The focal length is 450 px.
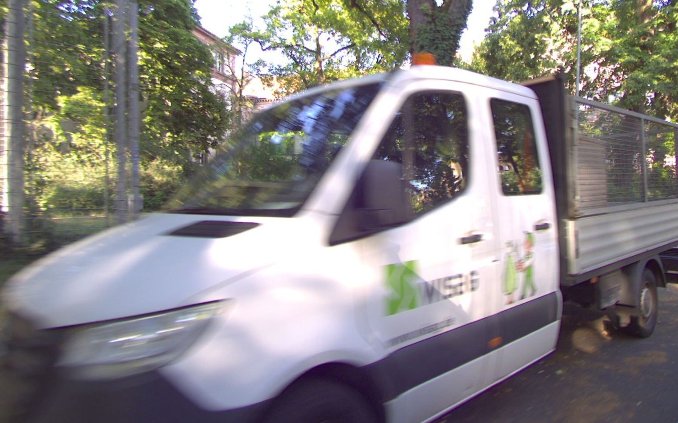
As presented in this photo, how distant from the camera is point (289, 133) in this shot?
241cm

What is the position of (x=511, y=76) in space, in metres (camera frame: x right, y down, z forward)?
(1.24, -0.94, 3.16)

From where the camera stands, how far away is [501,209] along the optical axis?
280 centimetres

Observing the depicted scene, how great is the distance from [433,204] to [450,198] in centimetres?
14

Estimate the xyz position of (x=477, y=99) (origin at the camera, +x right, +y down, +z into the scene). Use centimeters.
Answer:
(88, -69, 280)

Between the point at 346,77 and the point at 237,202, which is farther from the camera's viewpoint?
the point at 346,77

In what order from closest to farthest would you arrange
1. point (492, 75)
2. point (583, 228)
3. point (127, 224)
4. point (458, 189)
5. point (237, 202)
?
point (237, 202)
point (127, 224)
point (458, 189)
point (492, 75)
point (583, 228)

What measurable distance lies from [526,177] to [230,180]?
2077 millimetres

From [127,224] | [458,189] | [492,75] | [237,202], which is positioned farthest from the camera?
[492,75]

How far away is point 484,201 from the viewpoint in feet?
8.83

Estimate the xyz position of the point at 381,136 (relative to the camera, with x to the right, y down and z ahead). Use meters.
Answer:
(0.21, -0.36, 2.20)

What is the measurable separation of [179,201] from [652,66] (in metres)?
18.1

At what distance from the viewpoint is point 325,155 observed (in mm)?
2116

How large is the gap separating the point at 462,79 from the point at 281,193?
4.50 ft

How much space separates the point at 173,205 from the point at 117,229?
53cm

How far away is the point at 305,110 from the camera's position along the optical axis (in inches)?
101

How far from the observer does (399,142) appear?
230cm

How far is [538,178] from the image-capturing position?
3.35 meters

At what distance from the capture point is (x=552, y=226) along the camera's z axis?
323 cm

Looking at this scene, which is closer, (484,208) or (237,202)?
(237,202)

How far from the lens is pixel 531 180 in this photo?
3341 mm

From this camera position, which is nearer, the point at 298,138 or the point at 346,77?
the point at 298,138

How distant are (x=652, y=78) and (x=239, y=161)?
17154 millimetres
